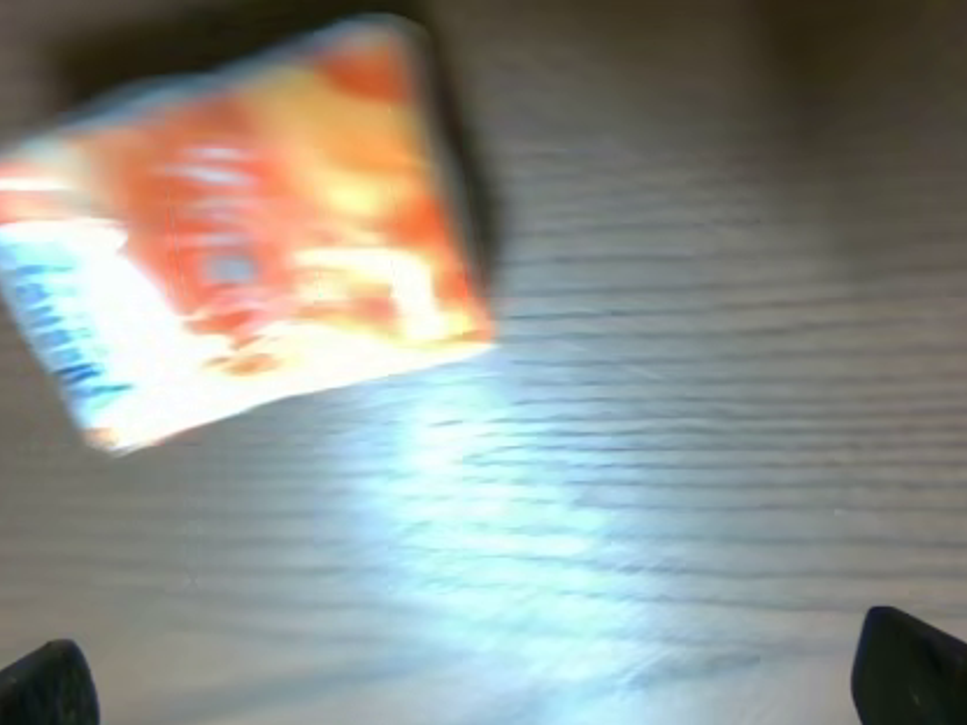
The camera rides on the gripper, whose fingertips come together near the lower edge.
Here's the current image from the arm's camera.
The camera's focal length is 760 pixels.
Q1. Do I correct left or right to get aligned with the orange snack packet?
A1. left

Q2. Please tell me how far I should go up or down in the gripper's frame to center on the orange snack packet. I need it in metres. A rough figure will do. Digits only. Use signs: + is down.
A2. -0.05

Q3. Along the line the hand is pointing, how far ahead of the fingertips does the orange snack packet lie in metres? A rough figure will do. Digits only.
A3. 0.05

